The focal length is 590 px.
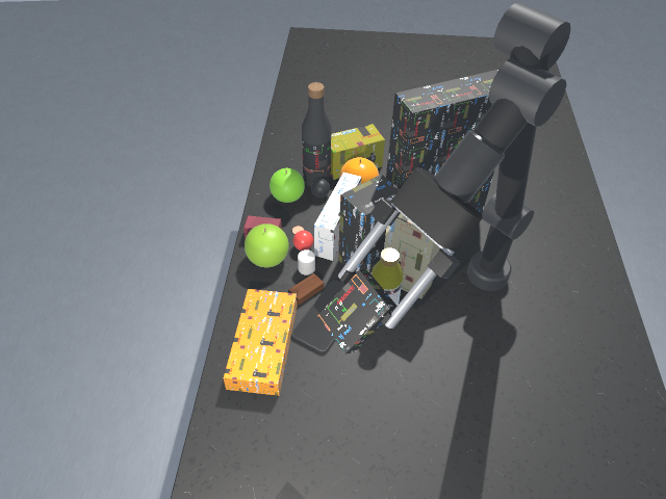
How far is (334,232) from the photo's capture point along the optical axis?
107.5cm

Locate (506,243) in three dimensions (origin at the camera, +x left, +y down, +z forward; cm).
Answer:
(-29.8, -1.0, 100.8)

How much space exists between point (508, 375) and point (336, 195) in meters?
0.448

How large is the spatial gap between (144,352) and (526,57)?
158.0 cm

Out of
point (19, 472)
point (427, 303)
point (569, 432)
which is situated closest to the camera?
point (569, 432)

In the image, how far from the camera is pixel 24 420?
1729 millimetres

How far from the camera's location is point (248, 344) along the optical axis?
37.63 inches

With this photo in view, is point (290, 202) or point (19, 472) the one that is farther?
point (19, 472)

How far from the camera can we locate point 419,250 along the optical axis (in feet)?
3.233

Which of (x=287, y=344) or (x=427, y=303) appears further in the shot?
(x=427, y=303)

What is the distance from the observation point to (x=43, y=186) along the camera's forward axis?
7.893ft

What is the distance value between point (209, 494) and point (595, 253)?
834 millimetres

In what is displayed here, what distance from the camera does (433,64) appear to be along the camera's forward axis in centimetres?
160.5

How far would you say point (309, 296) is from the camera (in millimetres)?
1066

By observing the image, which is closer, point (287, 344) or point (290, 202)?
point (287, 344)

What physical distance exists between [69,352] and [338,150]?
1.207m

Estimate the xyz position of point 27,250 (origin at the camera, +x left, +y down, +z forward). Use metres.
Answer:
(1.133, 0.002, 2.174)

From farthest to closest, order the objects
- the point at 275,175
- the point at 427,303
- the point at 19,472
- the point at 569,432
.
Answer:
1. the point at 19,472
2. the point at 275,175
3. the point at 427,303
4. the point at 569,432

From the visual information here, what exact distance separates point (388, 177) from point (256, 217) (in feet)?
0.899

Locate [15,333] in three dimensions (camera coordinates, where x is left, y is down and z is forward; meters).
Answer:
(1.047, 0.276, 1.931)

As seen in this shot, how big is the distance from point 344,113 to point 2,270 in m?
1.443

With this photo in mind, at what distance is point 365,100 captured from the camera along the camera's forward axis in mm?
1488

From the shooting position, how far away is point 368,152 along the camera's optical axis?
1267mm
